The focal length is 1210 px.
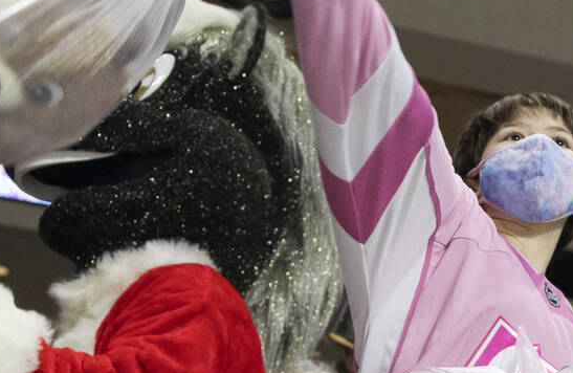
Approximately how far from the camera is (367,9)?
1421mm

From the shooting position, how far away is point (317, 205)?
6.98ft

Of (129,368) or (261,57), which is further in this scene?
(261,57)

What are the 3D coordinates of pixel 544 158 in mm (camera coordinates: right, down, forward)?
(328, -34, 1583)

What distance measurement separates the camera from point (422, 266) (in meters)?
1.47

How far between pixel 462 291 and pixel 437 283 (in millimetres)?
34

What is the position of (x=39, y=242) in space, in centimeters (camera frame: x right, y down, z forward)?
(-250, 56, 1212)

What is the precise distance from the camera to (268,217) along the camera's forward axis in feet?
6.58

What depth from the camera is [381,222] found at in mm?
1479

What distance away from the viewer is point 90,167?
6.61ft

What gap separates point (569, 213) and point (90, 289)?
0.72m

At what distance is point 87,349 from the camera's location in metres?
1.78

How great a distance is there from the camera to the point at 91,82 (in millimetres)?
1523

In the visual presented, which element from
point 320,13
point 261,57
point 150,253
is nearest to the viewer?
point 320,13

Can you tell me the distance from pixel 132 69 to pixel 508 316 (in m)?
0.56

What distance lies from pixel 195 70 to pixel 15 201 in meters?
10.1

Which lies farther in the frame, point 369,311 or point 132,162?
point 132,162

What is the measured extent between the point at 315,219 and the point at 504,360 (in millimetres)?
773

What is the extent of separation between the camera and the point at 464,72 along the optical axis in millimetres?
14181

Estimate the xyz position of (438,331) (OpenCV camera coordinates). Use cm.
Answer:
(18, 17, 141)

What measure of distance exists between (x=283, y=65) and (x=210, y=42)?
0.47 ft

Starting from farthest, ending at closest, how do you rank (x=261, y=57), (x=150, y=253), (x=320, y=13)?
(x=261, y=57) → (x=150, y=253) → (x=320, y=13)

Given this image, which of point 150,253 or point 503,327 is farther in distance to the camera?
point 150,253
